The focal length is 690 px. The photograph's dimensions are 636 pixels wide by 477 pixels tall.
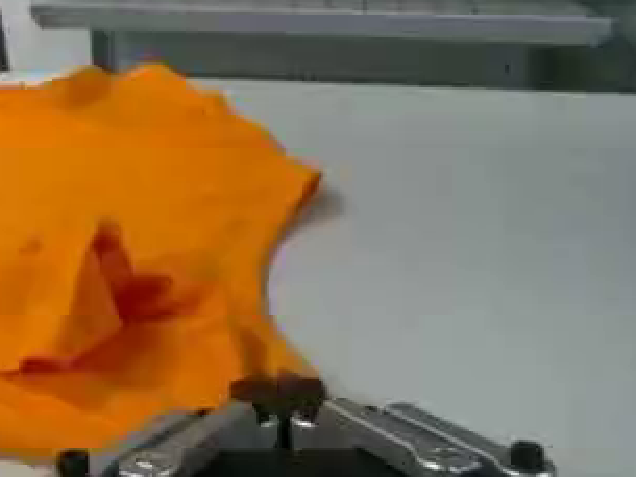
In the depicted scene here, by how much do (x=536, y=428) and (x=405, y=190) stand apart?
18.1 centimetres

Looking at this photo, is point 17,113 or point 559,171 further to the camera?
point 17,113

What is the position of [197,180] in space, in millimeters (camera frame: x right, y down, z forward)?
(-69, -33, 388)

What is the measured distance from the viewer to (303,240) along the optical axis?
336 mm

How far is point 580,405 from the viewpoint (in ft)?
0.806

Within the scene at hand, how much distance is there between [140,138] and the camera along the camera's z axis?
44.0 cm

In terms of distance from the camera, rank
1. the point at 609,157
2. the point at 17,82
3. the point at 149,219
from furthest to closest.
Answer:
the point at 17,82, the point at 609,157, the point at 149,219

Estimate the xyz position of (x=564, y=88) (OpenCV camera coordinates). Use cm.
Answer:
(45.8, -28.1, 133.6)

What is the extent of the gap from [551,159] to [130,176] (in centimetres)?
25.6

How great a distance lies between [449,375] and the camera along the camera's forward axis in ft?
0.837

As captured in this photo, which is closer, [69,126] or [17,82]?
[69,126]

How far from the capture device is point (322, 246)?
1.093 feet

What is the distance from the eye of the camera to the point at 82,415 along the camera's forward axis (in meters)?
0.221

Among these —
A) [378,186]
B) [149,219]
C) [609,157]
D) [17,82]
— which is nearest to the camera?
[149,219]

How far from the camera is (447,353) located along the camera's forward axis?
10.52 inches

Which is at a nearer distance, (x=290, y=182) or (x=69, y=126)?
(x=290, y=182)

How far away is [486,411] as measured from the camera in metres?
0.241

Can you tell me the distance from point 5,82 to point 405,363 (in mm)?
438

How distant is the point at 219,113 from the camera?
48.0 centimetres

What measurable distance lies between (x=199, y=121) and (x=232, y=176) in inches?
3.63

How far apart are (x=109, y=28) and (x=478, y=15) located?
57.9 cm

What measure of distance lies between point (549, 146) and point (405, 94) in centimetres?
12.6

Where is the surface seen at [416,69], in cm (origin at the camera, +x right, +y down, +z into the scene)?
(19.9, -34.8, 145.2)
